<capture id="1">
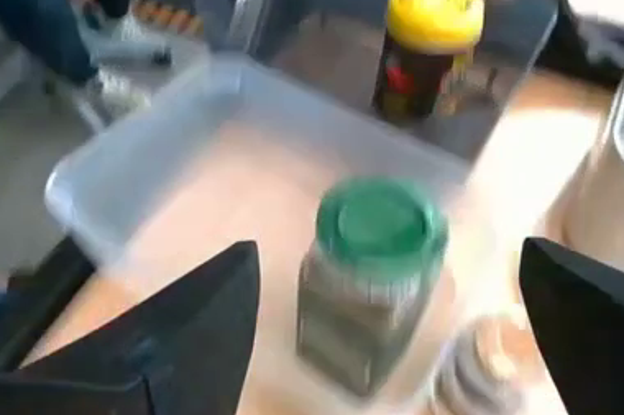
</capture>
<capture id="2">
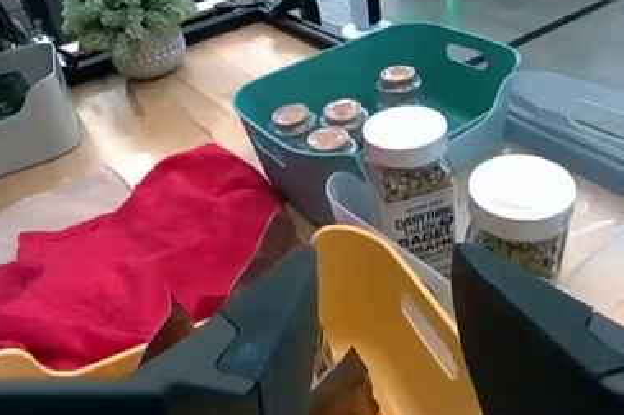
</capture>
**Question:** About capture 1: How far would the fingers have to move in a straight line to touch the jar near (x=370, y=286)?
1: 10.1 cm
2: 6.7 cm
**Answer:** 2

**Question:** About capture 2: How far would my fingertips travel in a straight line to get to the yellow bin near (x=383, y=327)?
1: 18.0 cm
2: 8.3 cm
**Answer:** 1

